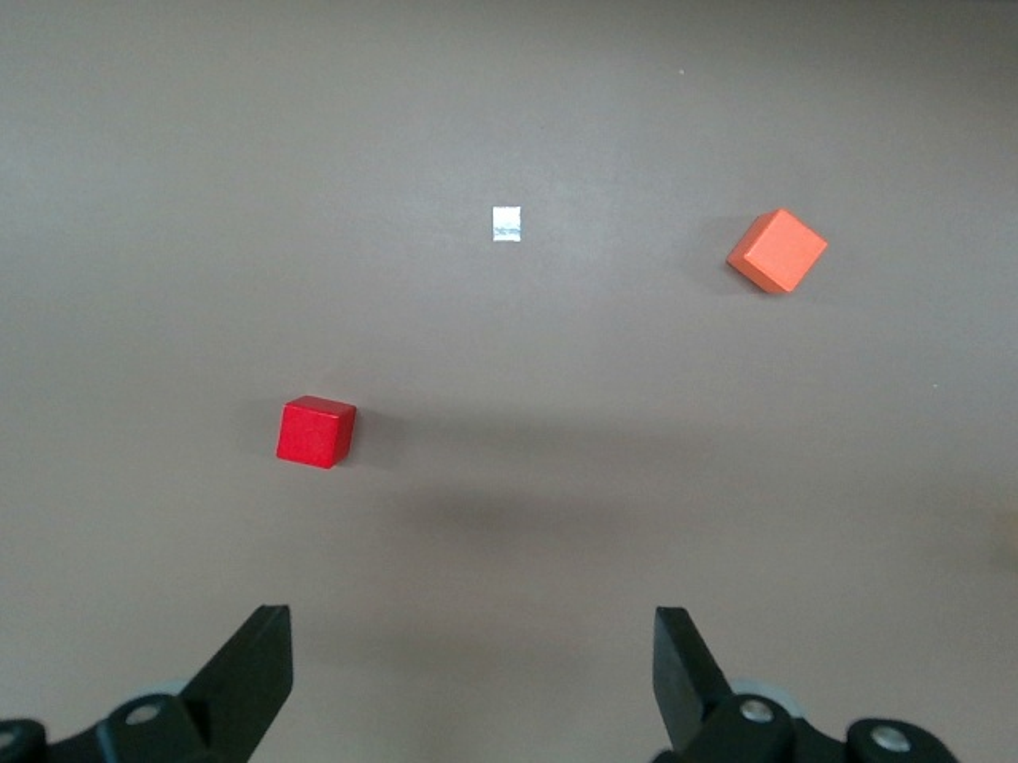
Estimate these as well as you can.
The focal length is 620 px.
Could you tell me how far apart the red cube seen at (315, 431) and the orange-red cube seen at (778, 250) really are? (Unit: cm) Measured point to point, the red cube seen at (315, 431) and the orange-red cube seen at (778, 250) are 41.1 cm apart.
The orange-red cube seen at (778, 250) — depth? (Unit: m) From the lens, the orange-red cube seen at (778, 250) is about 0.492 m away.
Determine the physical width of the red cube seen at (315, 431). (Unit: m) In reality, the red cube seen at (315, 431) is 0.062 m wide.
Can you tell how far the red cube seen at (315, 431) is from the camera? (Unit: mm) The red cube seen at (315, 431) is at a depth of 527 mm.
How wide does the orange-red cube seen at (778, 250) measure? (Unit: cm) The width across the orange-red cube seen at (778, 250) works out to 5.8 cm.
